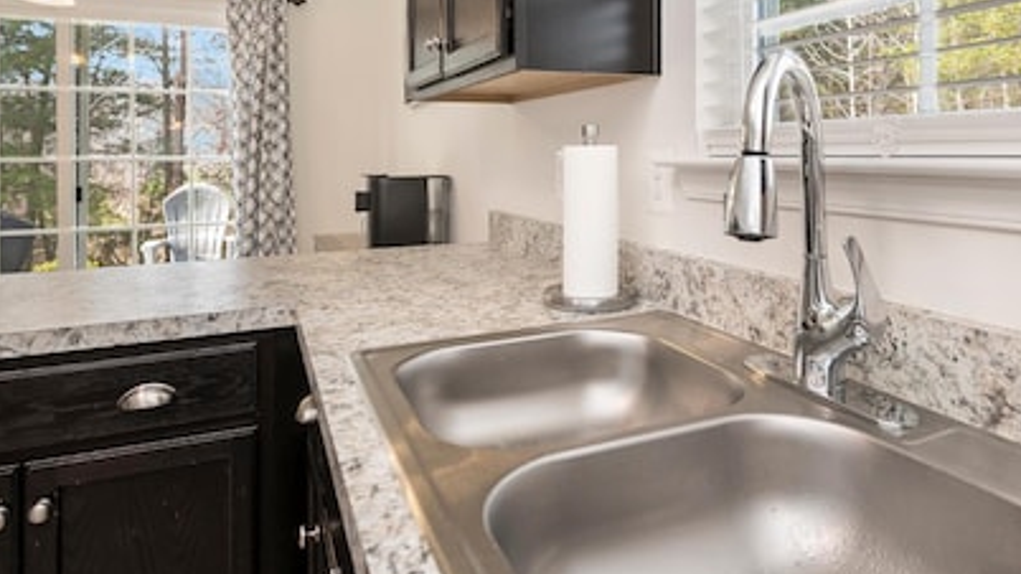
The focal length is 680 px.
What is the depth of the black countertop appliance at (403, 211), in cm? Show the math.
Endpoints: (354, 210), (451, 210)
True size ≈ 39.7 cm
Size in pixels = 451 - 354 = 97 px
Distance = focal length * true size / size in pixels = 680 * 39.7 / 97 = 278.3 cm
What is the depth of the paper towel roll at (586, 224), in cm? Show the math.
Endpoints: (588, 143), (591, 304)
True size ≈ 29.7 cm
Size in pixels = sqrt((591 - 588)^2 + (304 - 143)^2) = 161 px
Distance = focal length * true size / size in pixels = 680 * 29.7 / 161 = 125.4 cm
